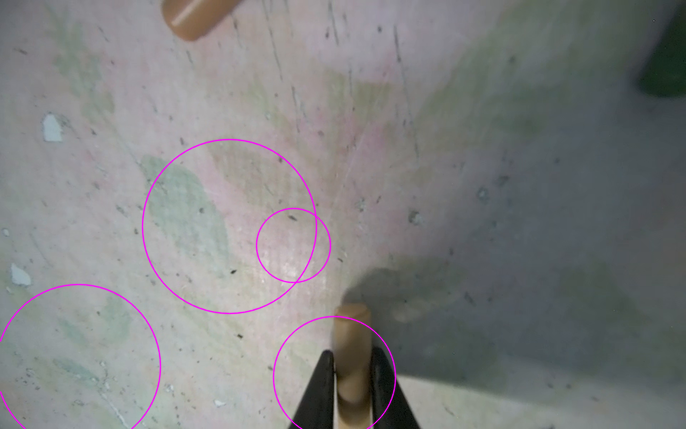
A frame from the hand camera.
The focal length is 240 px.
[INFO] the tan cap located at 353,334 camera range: 8 cm.
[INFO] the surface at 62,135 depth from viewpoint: 10 cm.
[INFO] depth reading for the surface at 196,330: 11 cm.
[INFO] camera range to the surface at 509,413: 9 cm.
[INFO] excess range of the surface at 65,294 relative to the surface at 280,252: 4 cm.
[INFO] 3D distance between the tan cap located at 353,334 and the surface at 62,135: 14 cm.
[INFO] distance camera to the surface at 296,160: 8 cm.
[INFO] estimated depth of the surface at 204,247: 10 cm.
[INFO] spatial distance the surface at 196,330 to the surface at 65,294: 8 cm.
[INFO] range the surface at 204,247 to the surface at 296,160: 5 cm.
